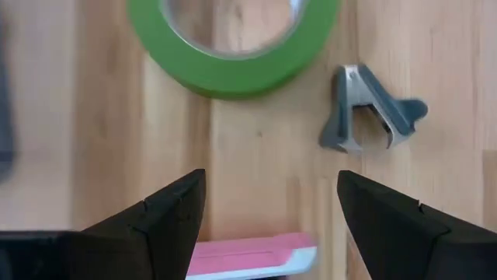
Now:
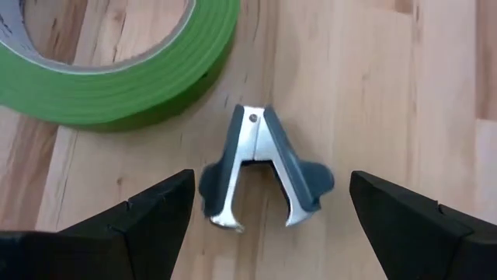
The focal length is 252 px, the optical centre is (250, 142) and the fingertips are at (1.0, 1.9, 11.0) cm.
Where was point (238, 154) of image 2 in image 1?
[348, 101]
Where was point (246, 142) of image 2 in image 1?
[352, 92]
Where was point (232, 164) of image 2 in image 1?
[346, 108]
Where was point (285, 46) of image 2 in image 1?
[363, 17]
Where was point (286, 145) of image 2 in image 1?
[381, 90]
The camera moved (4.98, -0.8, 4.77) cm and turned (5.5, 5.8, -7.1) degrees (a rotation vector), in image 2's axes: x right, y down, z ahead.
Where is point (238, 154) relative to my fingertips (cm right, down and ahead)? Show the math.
In image 1: (348, 101)
Lens distortion: small
Without the rotation = (348, 101) rotated by (-5.5, -5.8, 7.1) degrees = (322, 137)
Disparity in x = 322 - 238 = 84 px
Pixels from centre = 322 - 250 = 72 px
Depth = (focal length * move right - pixels from centre * move ahead) / disparity = (252 * 4.98 - 72 * 4.77) / 84 = (1254.96 - 343.44) / 84 = 911.52 / 84 = 10.9 cm
Right of the camera = (x - centre x) * depth / focal length = (238 - 250) * 10.9 / 252 = -0.5 cm
Down from the camera = (y - centre y) * depth / focal length = (154 - 142) * 10.9 / 252 = 0.5 cm
Offset = (right, down, depth) - fingertips = (-0.5, 0.5, 10.9) - (1.0, 1.9, 11.0) = (-1.5, -1.4, -0.1) cm
Between the fingers? maybe
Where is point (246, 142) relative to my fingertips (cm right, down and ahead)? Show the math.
In image 1: (352, 92)
Lens distortion: small
Without the rotation = (352, 92) rotated by (-5.5, -5.8, 7.1) degrees = (326, 129)
Disparity in x = 326 - 246 = 80 px
Pixels from centre = 326 - 250 = 76 px
Depth = (focal length * move right - pixels from centre * move ahead) / disparity = (252 * 4.98 - 76 * 4.77) / 80 = (1254.96 - 362.52) / 80 = 892.44 / 80 = 11.2 cm
Right of the camera = (x - centre x) * depth / focal length = (246 - 250) * 11.2 / 252 = -0.2 cm
Down from the camera = (y - centre y) * depth / focal length = (142 - 142) * 11.2 / 252 = 0.0 cm
Offset = (right, down, depth) - fingertips = (-0.2, 0.0, 11.2) - (1.0, 1.9, 11.0) = (-1.2, -1.9, 0.2) cm
Between the fingers? maybe
